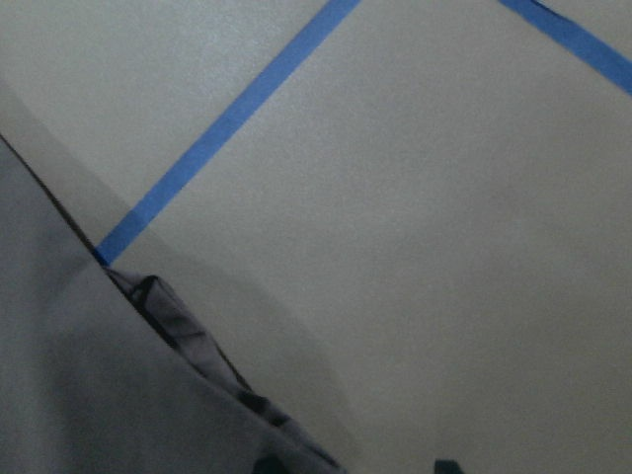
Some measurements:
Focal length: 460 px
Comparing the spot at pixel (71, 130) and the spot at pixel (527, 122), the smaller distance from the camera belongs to the spot at pixel (527, 122).
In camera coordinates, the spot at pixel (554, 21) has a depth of 168 millimetres.
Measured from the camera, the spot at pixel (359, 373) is 162 millimetres away.
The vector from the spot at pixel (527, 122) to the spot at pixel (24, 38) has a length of 224 millimetres.
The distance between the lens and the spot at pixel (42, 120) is 203 millimetres.
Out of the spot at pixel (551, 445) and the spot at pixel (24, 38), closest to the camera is the spot at pixel (551, 445).
